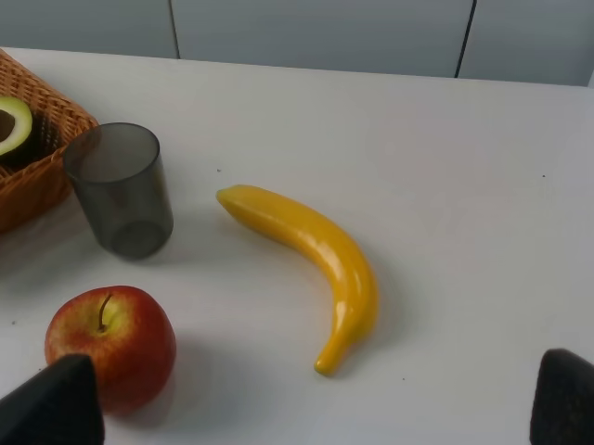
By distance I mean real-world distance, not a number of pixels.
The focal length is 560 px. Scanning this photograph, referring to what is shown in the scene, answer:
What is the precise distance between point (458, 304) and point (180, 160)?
0.29 metres

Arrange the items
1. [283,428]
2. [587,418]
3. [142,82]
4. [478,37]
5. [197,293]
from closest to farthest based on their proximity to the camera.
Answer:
[587,418] → [283,428] → [197,293] → [142,82] → [478,37]

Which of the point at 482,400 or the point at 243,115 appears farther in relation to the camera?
the point at 243,115

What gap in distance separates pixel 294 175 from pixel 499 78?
1.244 ft

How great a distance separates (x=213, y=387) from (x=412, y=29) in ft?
1.75

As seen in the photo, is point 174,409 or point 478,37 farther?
point 478,37

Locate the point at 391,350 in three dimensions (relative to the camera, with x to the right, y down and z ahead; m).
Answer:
(0.071, 0.091, 0.411)

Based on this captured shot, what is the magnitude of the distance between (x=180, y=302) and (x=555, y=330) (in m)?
0.28

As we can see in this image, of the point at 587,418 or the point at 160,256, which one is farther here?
the point at 160,256

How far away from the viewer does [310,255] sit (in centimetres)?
44.6

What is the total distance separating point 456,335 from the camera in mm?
420

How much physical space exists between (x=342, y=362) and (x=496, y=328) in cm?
12.1

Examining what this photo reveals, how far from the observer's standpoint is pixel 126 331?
1.118ft

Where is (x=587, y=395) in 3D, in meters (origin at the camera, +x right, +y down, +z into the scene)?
(0.048, 0.028, 0.093)

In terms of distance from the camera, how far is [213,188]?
0.52m

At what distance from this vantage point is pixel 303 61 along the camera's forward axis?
0.77 m

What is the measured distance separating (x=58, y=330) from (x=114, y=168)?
15.1 cm

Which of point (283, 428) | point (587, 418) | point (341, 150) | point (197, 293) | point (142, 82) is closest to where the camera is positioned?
point (587, 418)

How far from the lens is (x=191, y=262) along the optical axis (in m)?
0.46

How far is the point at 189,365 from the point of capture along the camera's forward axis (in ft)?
1.32

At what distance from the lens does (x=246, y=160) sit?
21.52 inches

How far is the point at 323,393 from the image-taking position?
38.9 centimetres

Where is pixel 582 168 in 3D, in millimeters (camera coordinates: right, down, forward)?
(276, -56, 542)
